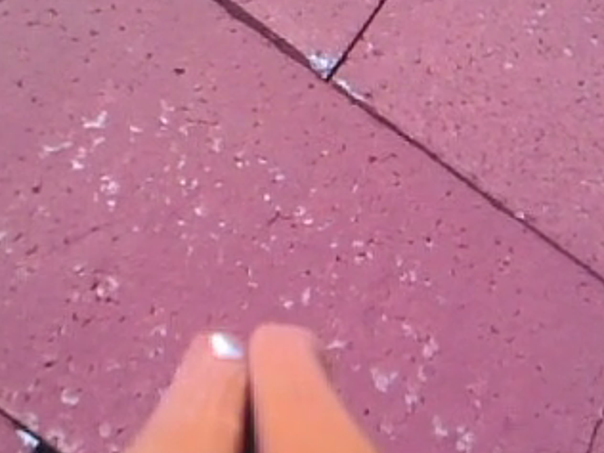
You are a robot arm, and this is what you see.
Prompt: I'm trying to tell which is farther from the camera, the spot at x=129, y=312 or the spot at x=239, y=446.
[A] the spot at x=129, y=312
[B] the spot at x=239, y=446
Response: A

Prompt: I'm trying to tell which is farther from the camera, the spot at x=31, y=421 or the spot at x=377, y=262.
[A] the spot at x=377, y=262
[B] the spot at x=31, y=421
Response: A

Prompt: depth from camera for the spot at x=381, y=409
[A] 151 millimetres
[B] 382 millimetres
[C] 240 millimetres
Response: C

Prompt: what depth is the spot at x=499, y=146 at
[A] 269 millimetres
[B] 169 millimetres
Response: A

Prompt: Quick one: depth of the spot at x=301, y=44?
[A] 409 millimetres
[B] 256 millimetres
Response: B

